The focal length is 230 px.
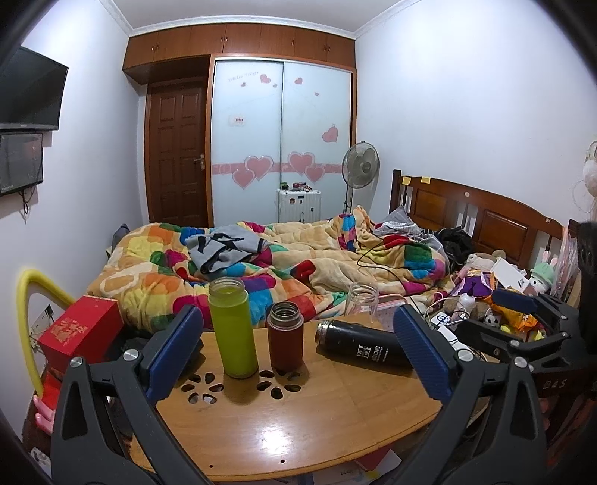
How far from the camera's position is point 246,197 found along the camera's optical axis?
228.1 centimetres

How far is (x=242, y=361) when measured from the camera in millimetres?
335

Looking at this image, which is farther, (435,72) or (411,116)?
(411,116)

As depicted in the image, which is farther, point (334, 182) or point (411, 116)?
point (334, 182)

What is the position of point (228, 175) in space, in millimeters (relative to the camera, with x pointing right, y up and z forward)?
(-699, 663, 2164)

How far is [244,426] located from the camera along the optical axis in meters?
0.251

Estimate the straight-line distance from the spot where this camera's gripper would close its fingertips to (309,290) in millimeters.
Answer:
657

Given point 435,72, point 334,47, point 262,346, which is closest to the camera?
point 262,346

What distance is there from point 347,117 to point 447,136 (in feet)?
4.396

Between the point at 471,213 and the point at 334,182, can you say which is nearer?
the point at 471,213

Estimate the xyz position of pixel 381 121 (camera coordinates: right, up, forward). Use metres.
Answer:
(0.773, 1.126, 1.840)

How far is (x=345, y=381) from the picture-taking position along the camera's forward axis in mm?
347

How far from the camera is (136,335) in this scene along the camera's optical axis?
1.783 feet

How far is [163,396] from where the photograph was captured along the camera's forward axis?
0.064 m

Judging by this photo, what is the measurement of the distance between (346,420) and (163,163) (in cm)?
301.6

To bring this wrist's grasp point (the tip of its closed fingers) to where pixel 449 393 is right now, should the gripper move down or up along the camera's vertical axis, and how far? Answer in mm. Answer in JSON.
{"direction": "down", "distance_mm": 21}

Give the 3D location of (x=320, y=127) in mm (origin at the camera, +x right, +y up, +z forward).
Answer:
(229, 1202, 2208)

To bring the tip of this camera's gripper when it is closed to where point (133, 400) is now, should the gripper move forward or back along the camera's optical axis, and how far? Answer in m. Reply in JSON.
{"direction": "back", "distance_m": 0.086}

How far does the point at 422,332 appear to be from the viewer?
85 mm

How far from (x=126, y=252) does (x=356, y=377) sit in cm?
104.9

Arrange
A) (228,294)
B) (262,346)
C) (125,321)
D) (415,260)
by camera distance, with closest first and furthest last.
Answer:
(228,294) → (262,346) → (125,321) → (415,260)

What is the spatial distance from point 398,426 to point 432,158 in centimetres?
160.8

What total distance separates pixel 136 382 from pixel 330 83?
2.691 meters

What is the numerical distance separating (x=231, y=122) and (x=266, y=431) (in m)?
2.343

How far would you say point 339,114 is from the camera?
2202 mm

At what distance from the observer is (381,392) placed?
31.4cm

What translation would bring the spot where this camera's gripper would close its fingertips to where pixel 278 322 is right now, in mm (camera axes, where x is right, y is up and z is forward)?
(-31, -91, 208)
